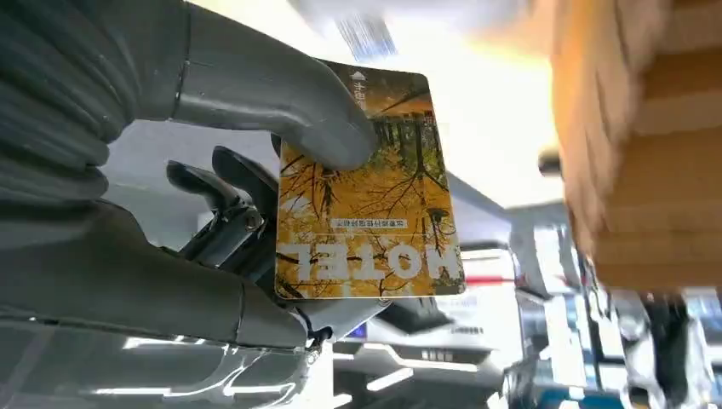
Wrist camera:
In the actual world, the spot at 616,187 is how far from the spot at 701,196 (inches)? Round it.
I'd say 1in.
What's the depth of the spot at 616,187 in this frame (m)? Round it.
Approximately 0.14m.
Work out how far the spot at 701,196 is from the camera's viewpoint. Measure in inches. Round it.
About 5in.
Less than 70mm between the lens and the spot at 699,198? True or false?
False.
